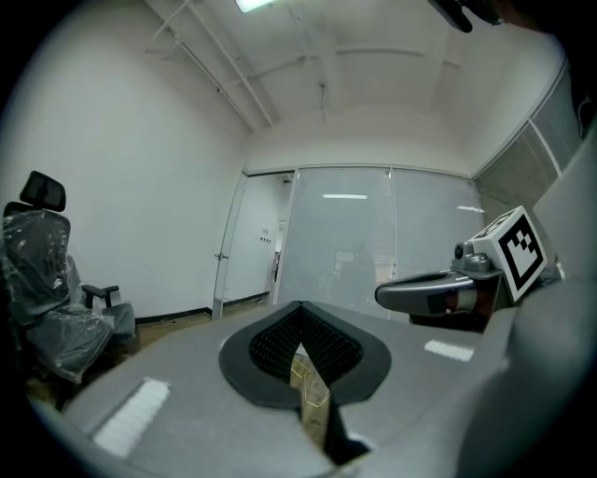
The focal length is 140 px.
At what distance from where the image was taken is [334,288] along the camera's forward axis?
1.392 meters

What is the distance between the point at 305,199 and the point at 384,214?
0.916 meters

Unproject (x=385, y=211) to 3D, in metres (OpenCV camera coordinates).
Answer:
(0.929, -0.286, 1.362)

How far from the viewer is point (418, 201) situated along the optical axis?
1.260 meters

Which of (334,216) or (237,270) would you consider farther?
(237,270)

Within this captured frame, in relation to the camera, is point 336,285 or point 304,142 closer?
point 336,285

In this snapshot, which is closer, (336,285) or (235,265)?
(336,285)

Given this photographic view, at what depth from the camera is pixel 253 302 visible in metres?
2.741

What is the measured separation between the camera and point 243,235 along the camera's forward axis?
2279 millimetres

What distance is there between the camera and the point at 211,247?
6.160ft

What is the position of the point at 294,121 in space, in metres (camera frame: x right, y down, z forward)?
(-0.084, -1.973, 1.988)

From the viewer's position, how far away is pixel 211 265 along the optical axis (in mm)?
1896

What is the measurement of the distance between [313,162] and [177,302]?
99.62 inches

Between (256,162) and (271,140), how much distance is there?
1.566 feet

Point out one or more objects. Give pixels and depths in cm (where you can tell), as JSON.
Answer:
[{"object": "frosted glass partition", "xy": [373, 244]}, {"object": "small handle", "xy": [221, 256], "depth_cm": 115.1}]

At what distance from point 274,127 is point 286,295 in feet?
8.804

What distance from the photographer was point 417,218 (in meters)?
1.238

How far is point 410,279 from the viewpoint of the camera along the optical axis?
0.141 metres
